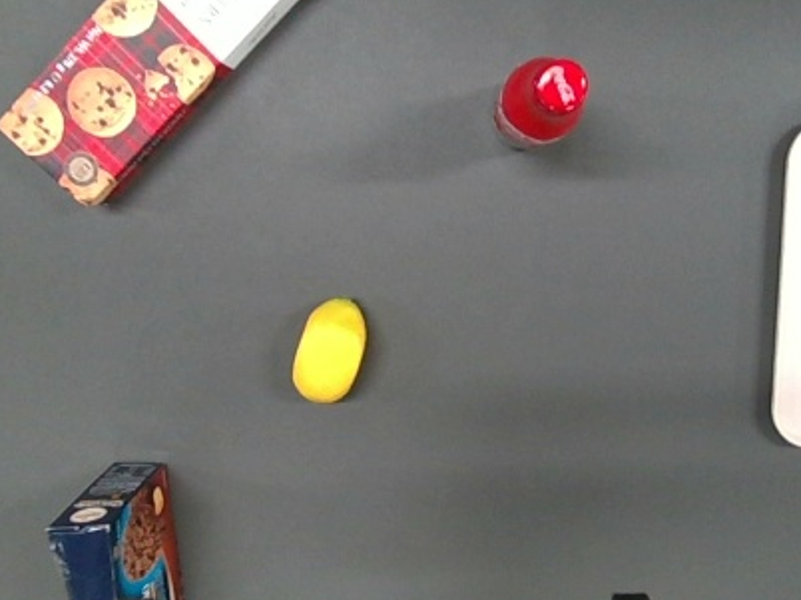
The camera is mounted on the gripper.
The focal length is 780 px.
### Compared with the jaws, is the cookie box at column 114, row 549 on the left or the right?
left

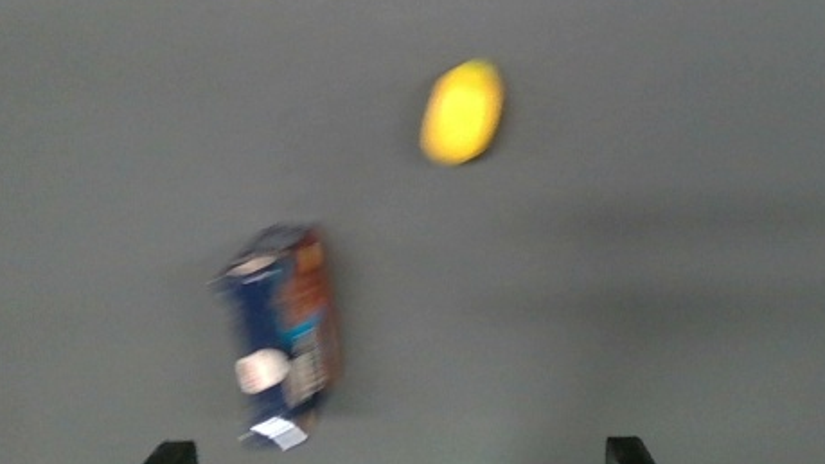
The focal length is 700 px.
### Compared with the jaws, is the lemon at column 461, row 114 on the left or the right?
right

